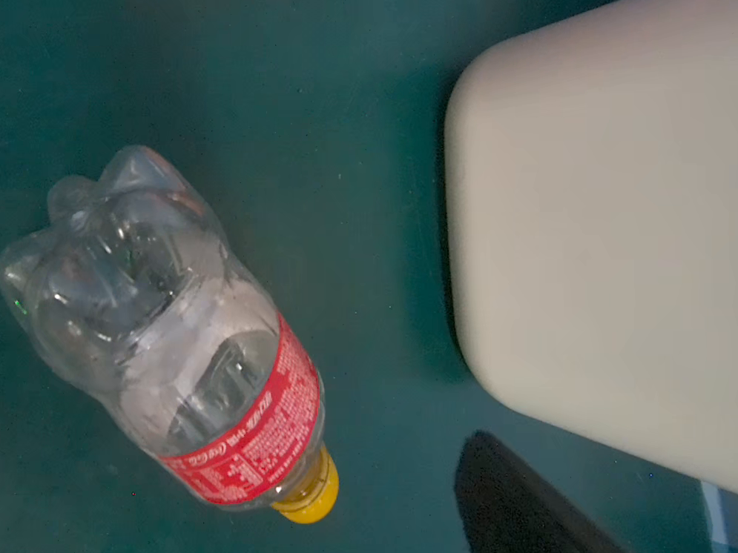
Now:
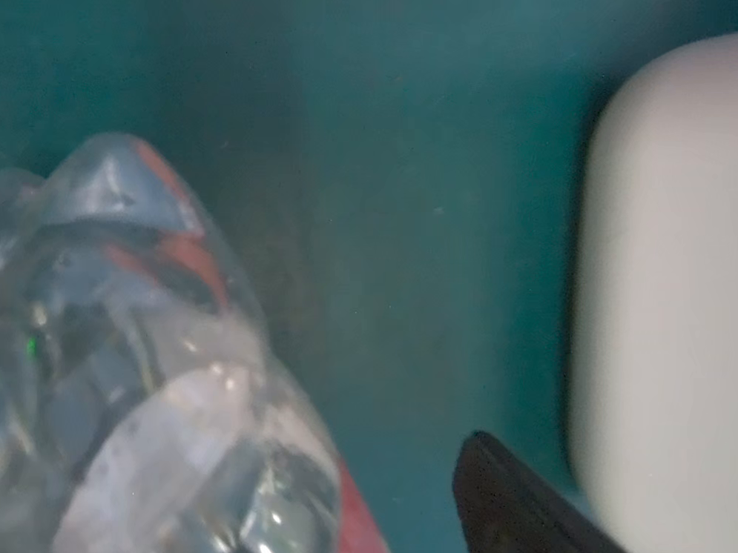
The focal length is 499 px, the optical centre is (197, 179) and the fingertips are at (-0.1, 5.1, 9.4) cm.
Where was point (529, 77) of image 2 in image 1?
[394, 77]
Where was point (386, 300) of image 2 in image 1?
[311, 240]
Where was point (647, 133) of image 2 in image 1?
[475, 103]
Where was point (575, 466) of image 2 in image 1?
[462, 347]
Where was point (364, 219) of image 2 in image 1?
[288, 185]
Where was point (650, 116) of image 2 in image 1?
[475, 91]
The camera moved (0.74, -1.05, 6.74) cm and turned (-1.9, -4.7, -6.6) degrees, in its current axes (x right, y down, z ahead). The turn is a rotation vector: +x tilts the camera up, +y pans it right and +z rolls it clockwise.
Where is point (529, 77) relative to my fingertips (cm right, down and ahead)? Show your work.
In image 1: (394, 77)
Lens distortion: small
Without the rotation = (394, 77) rotated by (1.9, 4.7, 6.6) degrees = (457, 82)
Disparity in x = 457 - 529 = -72 px
Pixels from centre = 457 - 197 = 260 px
Depth = (focal length * move right - pixels from centre * move ahead) / disparity = (499 * 0.74 - 260 * 6.74) / (-72) = (369.26 - 1752.4) / (-72) = -1383.14 / (-72) = 19.2 cm
Right of the camera ≈ 12.8 cm
Down from the camera ≈ -3.7 cm
Offset = (right, down, depth) - fingertips = (12.8, -3.7, 19.2) - (-0.1, 5.1, 9.4) = (12.9, -8.8, 9.8) cm
Between the fingers? no
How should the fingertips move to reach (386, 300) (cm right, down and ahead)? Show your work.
In image 1: (311, 240)
Lens distortion: small
Without the rotation = (311, 240) rotated by (1.9, 4.7, 6.6) degrees = (347, 240)
Disparity in y = 240 - 300 = -60 px
Pixels from centre = 240 - 179 = 61 px
Depth = (focal length * move down - pixels from centre * move ahead) / disparity = (499 * (-1.05) - 61 * 6.74) / (-60) = (-523.95 - 411.14) / (-60) = -935.09 / (-60) = 15.6 cm
Right of the camera ≈ 5.9 cm
Down from the camera ≈ 3.5 cm
Offset = (right, down, depth) - fingertips = (5.9, 3.5, 15.6) - (-0.1, 5.1, 9.4) = (6.0, -1.6, 6.2) cm
Between the fingers? no
